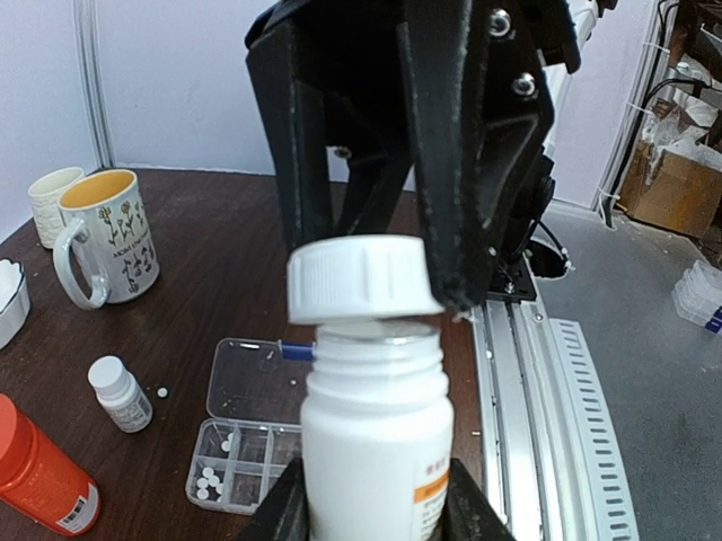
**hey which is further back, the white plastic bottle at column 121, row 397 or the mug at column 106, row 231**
mug

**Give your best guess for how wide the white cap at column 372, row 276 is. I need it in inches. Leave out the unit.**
0.5

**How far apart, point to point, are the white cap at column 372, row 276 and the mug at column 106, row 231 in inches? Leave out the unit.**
13.4

